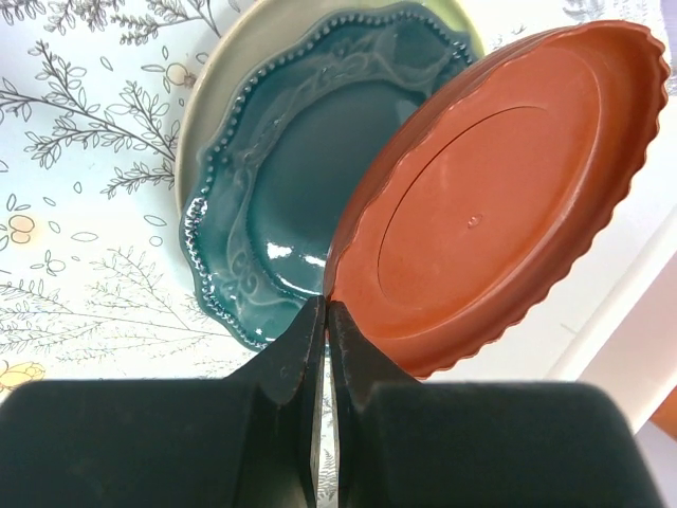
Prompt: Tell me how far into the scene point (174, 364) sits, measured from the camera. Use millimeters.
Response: Point (174, 364) sits about 253 mm away.

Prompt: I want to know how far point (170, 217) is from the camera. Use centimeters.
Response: Somewhere near 20.9 cm.

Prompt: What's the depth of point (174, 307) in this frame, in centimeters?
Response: About 23.4 cm.

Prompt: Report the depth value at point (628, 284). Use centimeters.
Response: Around 22.9 cm.

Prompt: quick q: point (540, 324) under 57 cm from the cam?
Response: yes

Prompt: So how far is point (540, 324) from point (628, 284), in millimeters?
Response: Roughly 54 mm in a straight line.

